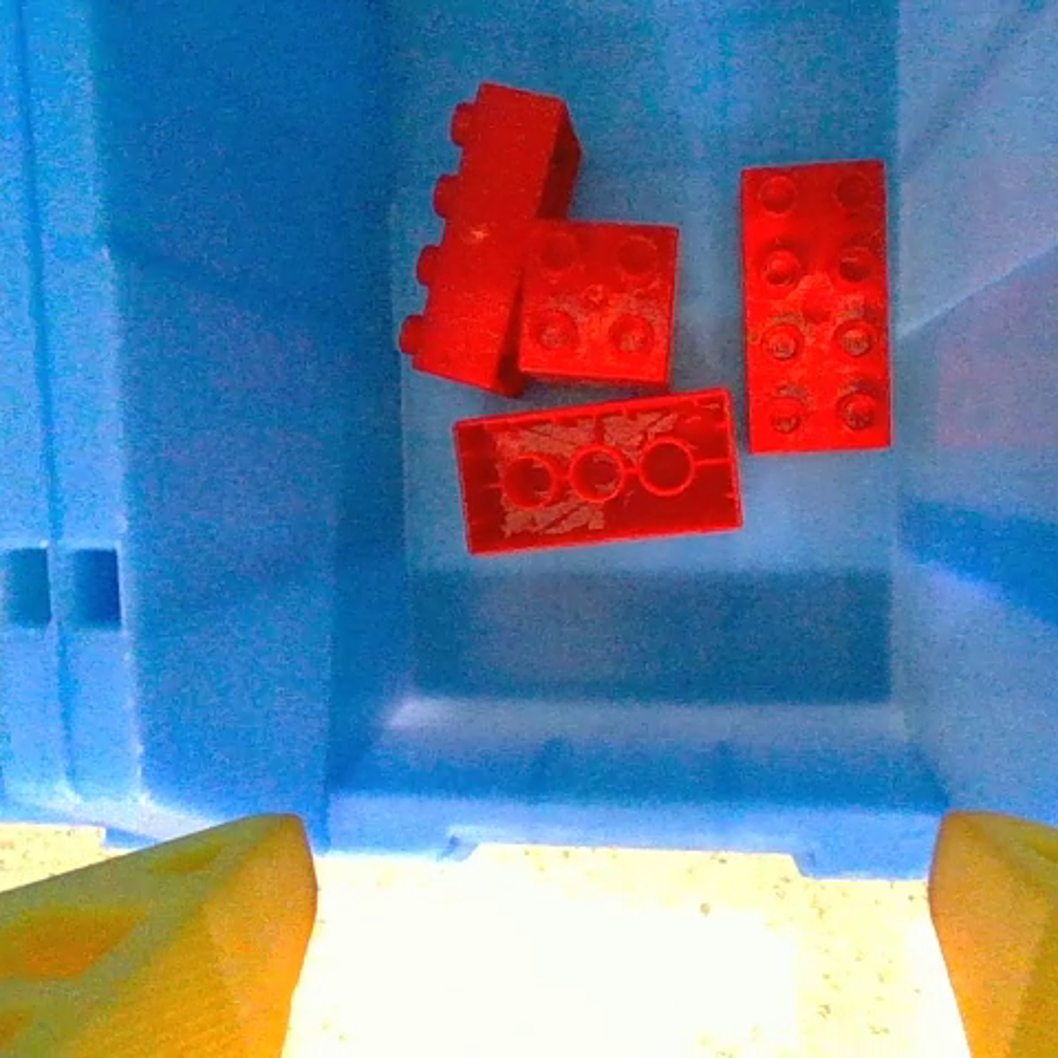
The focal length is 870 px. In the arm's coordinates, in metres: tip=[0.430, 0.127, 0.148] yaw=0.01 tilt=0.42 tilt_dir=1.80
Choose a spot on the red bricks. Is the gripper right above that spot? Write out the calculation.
Red bricks: at (600, 468)
Spot straight below the gripper: (667, 648)
Gap right in the picture ~ -0.015 m
Gap up in the picture ~ 0.046 m
Picture right, in the arm's axes = (cos(yaw), sin(yaw)) = (cos(0.01), sin(0.01)) = (1.000, 0.010)
Picture up, in the arm's axes = (-sin(yaw), cos(yaw)) = (-0.010, 1.000)
Move = gap right * picture right + gap up * picture up = -0.015 * (1.000, 0.010) + 0.046 * (-0.010, 1.000) = (-0.015, 0.046) m
Target = tip + move = (0.430, 0.127) + (-0.015, 0.046) = (0.415, 0.173) m
Length of the move = sqrt((-0.015)**2 + 0.046**2) = 0.048 m
Lined up (within 0.02 m)? 0.048 >= 0.02, so no
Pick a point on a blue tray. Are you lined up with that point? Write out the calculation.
Blue tray: at (230, 441)
Spot straight below the gripper: (667, 648)
Gap right in the picture ~ -0.069 m
Gap up in the picture ~ 0.050 m
Picture right, in the arm's axes = (cos(yaw), sin(yaw)) = (cos(0.01), sin(0.01)) = (1.000, 0.010)
Picture up, in the arm's axes = (-sin(yaw), cos(yaw)) = (-0.010, 1.000)
Move = gap right * picture right + gap up * picture up = -0.069 * (1.000, 0.010) + 0.050 * (-0.010, 1.000) = (-0.070, 0.049) m
Target = tip + move = (0.430, 0.127) + (-0.070, 0.049) = (0.360, 0.176) m
Length of the move = sqrt((-0.070)**2 + 0.049**2) = 0.085 m
Lined up (within 0.02 m)? 0.085 >= 0.02, so no
